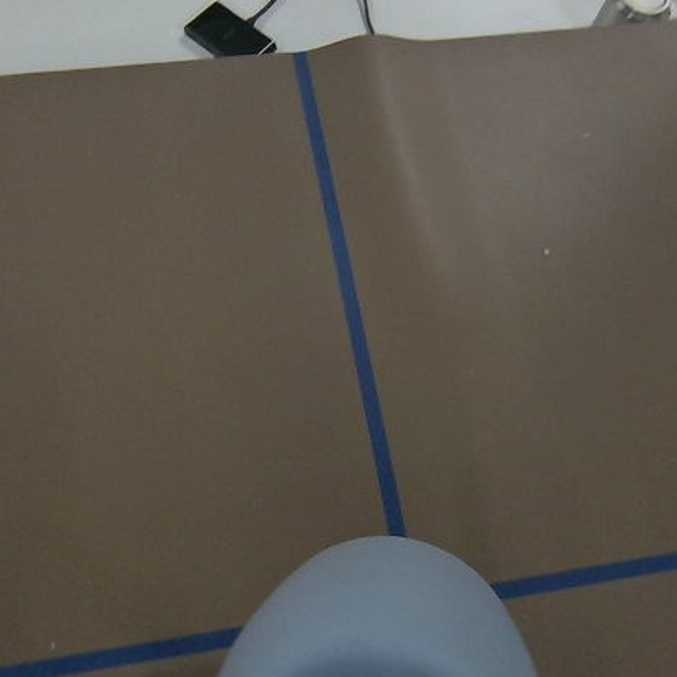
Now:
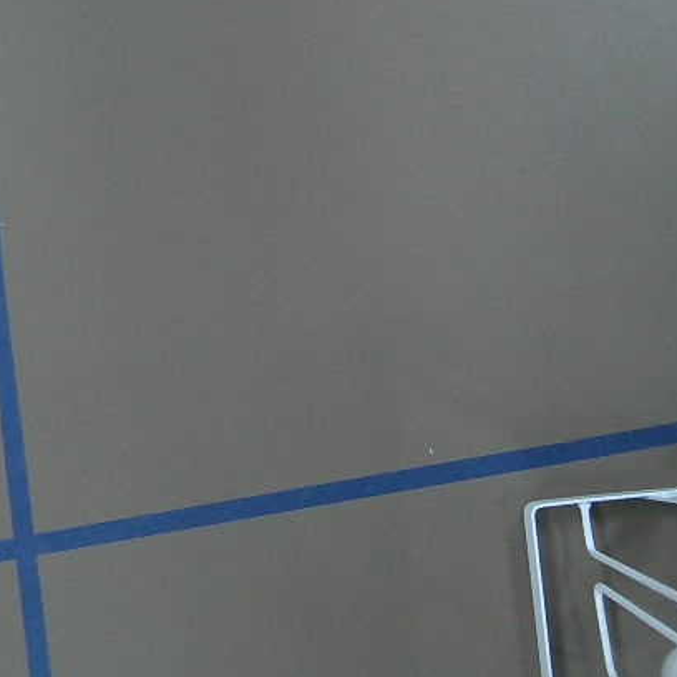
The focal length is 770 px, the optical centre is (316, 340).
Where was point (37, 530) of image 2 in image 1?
out of view
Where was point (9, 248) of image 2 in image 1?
out of view
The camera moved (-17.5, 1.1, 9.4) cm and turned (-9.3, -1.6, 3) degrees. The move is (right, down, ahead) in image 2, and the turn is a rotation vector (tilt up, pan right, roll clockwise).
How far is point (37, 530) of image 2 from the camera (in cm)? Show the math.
Match in image 1: out of view, so can't triangulate
Depth ≈ 37.7 cm
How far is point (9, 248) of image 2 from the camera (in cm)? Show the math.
Match in image 1: out of view, so can't triangulate
Depth ≈ 39.4 cm
